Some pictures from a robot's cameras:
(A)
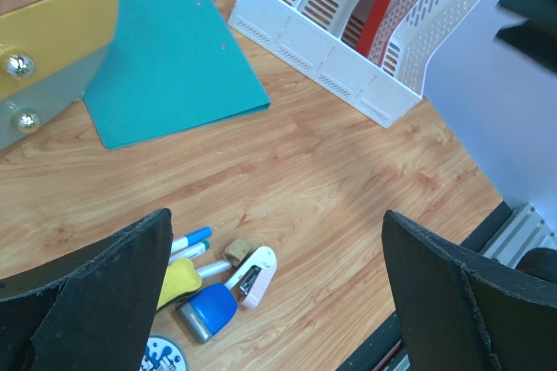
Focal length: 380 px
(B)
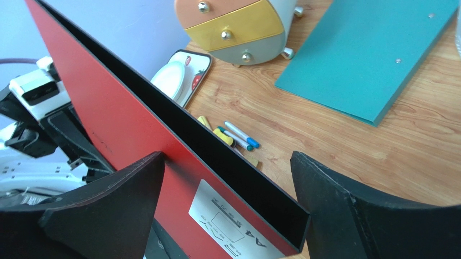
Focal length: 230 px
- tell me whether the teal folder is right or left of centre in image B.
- Right.
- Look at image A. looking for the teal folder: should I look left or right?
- Left.
